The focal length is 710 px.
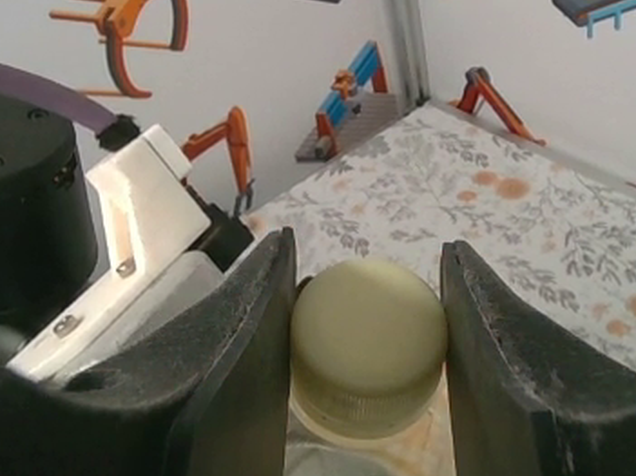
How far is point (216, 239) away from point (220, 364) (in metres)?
0.103

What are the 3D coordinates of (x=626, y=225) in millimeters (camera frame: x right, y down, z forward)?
(337, -13, 755)

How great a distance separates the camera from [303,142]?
3.312ft

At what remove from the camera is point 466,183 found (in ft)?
2.845

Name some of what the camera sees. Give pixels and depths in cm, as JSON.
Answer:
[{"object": "pale yellow-green cap", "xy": [370, 323], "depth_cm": 13.3}]

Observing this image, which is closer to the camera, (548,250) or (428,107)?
(548,250)

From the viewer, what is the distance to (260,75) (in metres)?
0.914

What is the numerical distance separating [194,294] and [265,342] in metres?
0.072

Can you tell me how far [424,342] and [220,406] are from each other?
6.0cm

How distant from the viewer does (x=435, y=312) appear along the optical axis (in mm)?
134

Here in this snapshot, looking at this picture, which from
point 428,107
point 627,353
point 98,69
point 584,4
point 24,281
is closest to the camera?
point 24,281

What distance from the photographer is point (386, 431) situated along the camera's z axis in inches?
5.41

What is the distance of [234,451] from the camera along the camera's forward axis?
0.086 metres

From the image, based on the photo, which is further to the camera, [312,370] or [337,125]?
[337,125]

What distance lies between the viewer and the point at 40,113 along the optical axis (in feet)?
0.778

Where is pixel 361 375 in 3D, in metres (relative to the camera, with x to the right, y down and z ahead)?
(0.008, 0.024, 0.128)

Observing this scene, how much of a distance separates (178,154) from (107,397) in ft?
0.392

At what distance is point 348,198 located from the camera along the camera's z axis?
0.897 m
